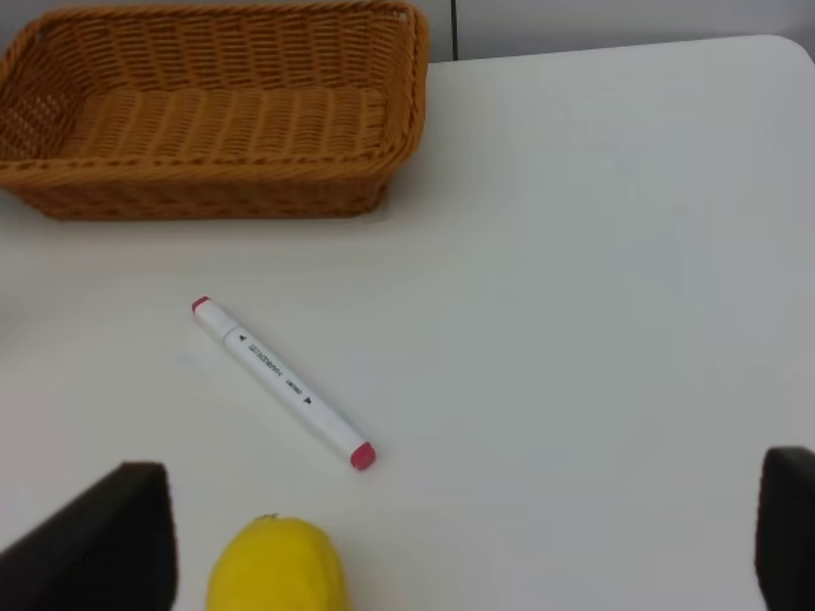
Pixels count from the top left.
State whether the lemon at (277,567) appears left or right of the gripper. Left.
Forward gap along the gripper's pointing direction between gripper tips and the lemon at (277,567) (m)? Approximately 0.17m.
